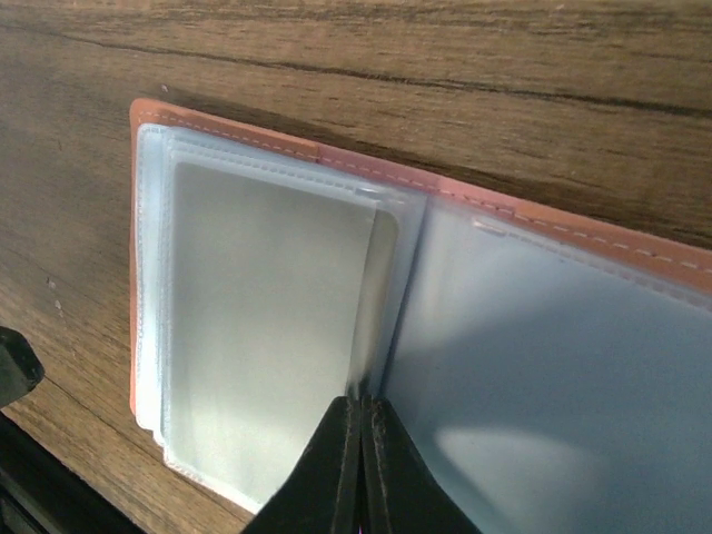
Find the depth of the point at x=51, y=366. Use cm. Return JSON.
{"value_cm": 18.5}
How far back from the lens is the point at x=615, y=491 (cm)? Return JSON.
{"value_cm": 7.4}
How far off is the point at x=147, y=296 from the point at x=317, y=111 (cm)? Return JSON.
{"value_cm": 7.1}
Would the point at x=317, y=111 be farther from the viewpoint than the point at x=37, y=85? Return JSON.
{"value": false}
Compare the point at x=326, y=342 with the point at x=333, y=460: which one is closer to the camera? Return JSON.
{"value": "point at x=333, y=460"}
